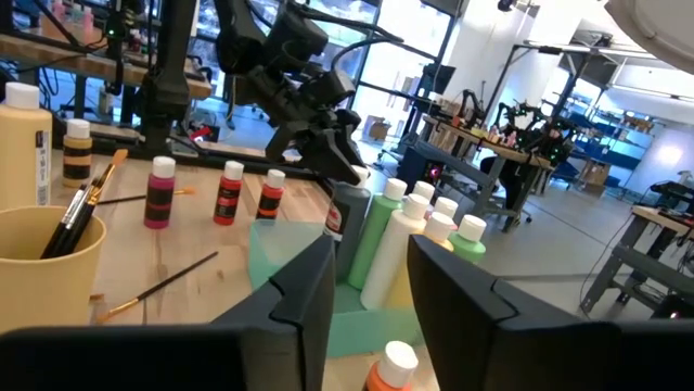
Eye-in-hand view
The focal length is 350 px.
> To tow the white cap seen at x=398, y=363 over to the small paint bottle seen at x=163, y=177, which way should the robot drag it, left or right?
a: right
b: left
b
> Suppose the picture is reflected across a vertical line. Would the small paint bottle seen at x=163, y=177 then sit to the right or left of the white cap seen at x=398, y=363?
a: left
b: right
b
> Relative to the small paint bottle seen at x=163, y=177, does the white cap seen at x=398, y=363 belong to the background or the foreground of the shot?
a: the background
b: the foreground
b
